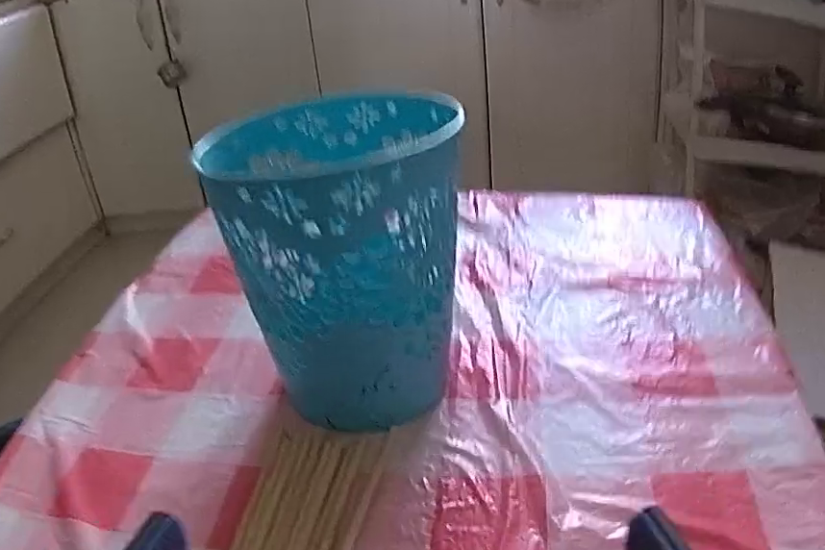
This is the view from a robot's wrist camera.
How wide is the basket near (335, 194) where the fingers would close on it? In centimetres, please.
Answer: 11.2 cm.
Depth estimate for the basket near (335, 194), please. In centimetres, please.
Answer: 24.4 cm.
